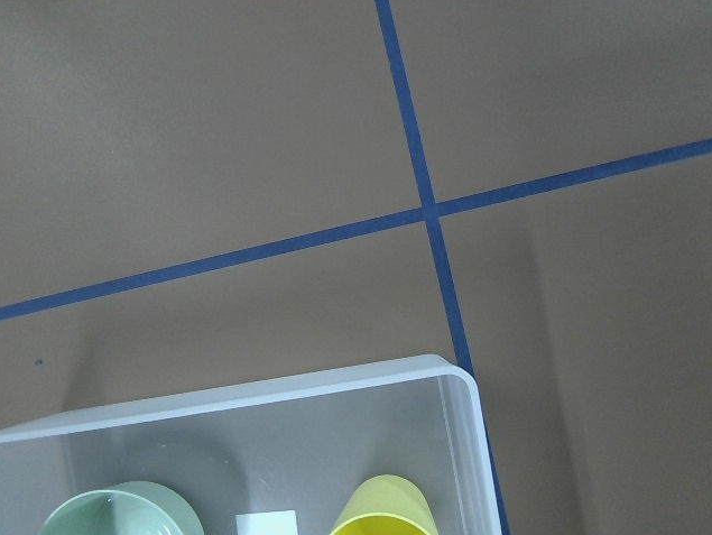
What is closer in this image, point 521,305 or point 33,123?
point 521,305

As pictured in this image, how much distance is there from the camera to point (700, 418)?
35.5 cm

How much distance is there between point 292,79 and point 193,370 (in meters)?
0.230

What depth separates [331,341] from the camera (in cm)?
38.3

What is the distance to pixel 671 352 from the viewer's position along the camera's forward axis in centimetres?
35.8

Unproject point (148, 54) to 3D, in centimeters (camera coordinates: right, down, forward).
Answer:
(-15.8, -16.3, 39.9)

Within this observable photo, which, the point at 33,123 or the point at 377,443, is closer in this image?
the point at 377,443

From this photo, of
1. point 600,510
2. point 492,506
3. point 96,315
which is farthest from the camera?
point 96,315

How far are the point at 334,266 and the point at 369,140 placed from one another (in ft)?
0.312

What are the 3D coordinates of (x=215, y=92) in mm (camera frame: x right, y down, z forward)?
(-105, -132, 393)

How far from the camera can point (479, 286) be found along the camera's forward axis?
1.220 feet

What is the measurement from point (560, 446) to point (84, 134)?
0.423m

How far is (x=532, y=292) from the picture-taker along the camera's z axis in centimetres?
36.8

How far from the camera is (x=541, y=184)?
14.48 inches

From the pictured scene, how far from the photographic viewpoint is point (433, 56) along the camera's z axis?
0.376 metres

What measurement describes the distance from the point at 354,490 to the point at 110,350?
21.3 cm

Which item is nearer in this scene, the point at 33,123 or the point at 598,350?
the point at 598,350

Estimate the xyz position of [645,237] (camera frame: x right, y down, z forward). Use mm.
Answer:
(200, -21, 360)

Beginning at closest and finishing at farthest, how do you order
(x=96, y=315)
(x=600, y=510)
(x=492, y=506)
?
(x=492, y=506) → (x=600, y=510) → (x=96, y=315)

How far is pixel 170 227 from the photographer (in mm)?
396

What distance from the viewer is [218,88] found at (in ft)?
1.289

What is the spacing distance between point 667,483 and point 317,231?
30.1 cm

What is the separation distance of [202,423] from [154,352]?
0.065 meters
